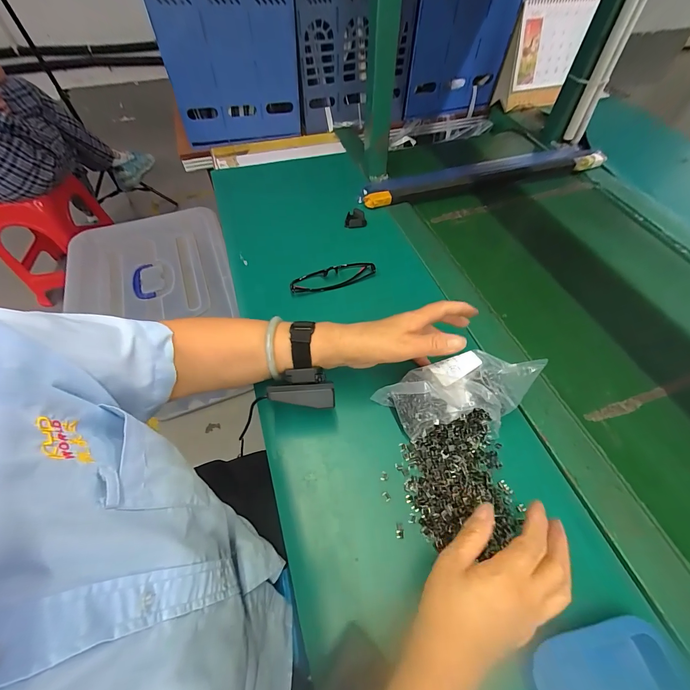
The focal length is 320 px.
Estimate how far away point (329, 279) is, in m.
0.477
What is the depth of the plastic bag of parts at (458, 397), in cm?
35.1
